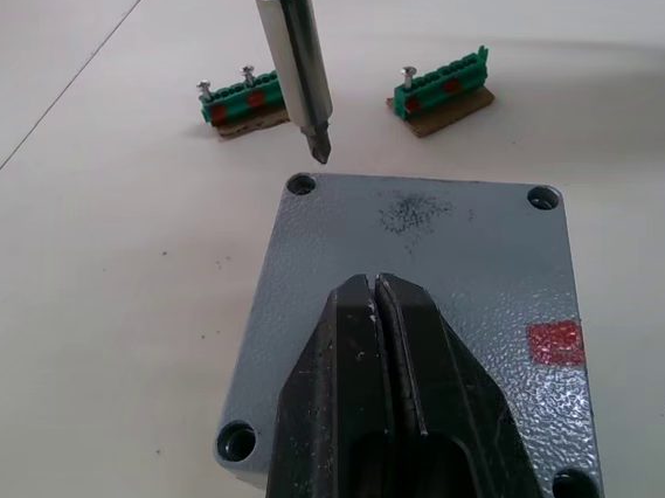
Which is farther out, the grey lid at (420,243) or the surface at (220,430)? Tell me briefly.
The farther one is the grey lid at (420,243).
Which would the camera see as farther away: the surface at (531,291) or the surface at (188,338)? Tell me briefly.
I'd go with the surface at (188,338).
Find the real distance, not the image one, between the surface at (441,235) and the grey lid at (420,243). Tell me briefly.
My estimate is 0.006 metres.
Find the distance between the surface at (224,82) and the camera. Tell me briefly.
It's roughly 0.238 metres from the lens.
